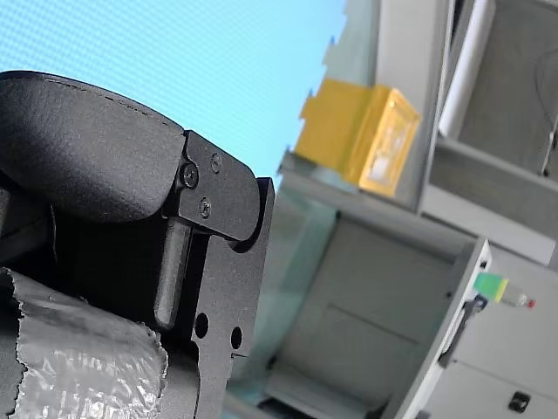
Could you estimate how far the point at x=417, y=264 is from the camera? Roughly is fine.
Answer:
The depth is 1.9 m.
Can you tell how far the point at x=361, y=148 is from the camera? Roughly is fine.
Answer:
I'd say 1.4 m.
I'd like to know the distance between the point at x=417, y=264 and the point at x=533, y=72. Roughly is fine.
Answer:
Around 0.8 m.
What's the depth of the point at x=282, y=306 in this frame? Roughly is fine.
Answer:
Around 1.9 m.
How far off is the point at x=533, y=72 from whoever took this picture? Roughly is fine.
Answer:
Somewhere near 1.9 m.
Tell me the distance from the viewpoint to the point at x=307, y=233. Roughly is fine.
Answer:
The point at x=307, y=233 sits about 1.8 m away.
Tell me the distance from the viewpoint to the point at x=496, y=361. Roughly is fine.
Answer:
Roughly 1.7 m.
